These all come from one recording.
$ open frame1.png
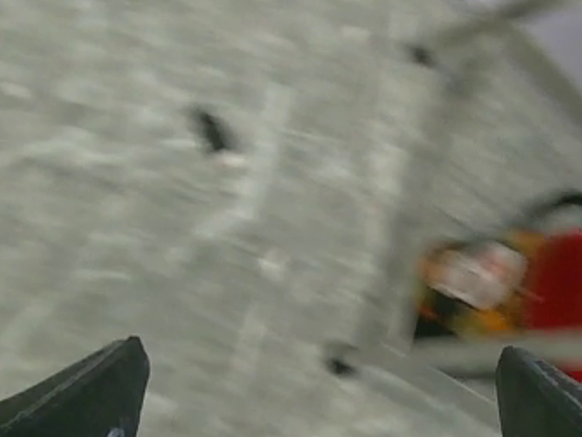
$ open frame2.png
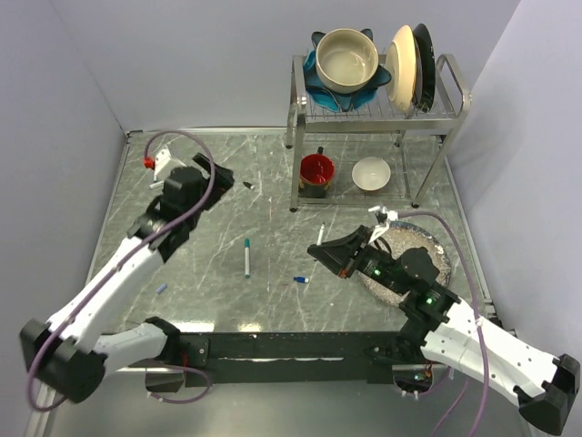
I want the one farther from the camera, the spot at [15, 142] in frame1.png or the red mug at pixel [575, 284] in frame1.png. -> The red mug at pixel [575, 284] in frame1.png.
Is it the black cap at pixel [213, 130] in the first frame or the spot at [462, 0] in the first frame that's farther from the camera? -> The spot at [462, 0] in the first frame.
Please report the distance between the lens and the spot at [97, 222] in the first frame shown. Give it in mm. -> 383 millimeters.
